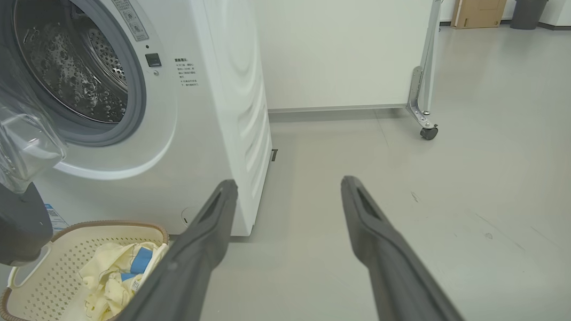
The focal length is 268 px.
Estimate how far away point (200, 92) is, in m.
0.455
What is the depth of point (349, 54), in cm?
103.9
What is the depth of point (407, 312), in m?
0.063
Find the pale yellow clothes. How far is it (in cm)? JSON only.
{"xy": [108, 274], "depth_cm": 51.2}
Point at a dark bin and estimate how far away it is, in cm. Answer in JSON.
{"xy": [531, 10], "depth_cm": 242.1}
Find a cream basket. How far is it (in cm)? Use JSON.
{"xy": [28, 280], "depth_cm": 51.0}
